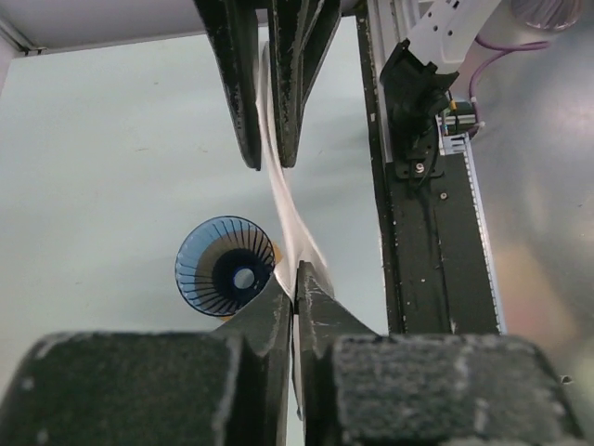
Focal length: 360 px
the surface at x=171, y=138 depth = 629 millimeters
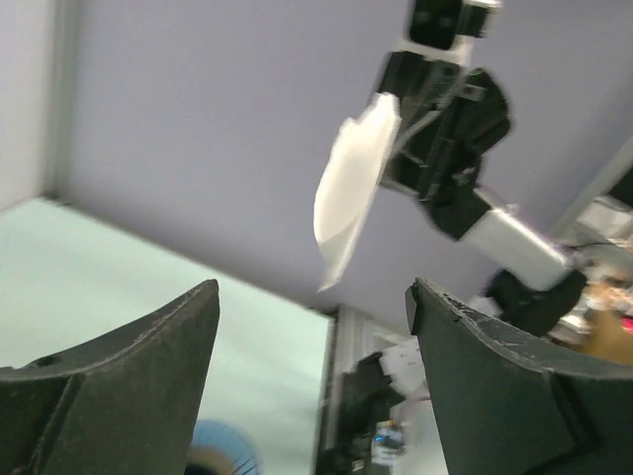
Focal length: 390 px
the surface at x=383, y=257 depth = 891 millimeters
